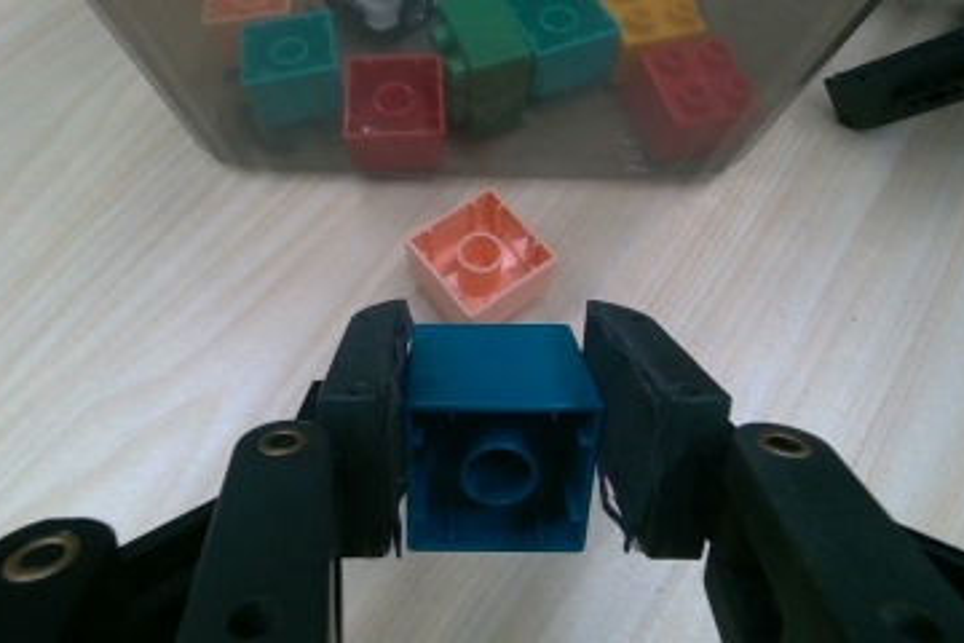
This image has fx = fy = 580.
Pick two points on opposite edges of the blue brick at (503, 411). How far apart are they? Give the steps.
Actual size ≈ 4.5 cm
Edge pixels: (503, 325), (503, 550)
Apparent size = 550 - 325 = 225 px
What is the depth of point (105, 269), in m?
0.20
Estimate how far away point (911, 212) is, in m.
0.20
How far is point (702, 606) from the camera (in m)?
0.15
